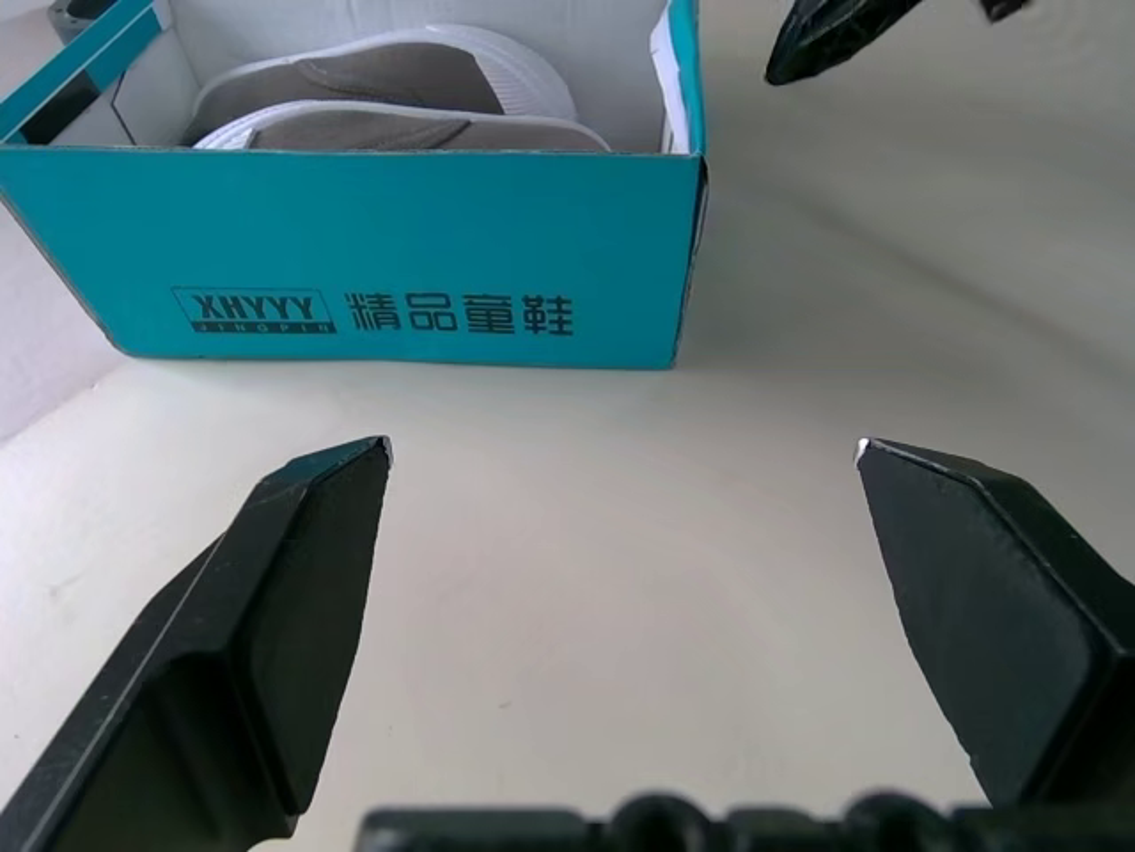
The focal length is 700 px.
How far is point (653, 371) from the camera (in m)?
0.257
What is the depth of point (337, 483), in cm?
8.1
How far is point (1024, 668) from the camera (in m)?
0.067
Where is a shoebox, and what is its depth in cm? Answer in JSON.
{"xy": [538, 258], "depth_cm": 21.6}
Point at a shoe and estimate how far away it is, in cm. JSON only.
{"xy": [447, 66], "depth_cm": 28.1}
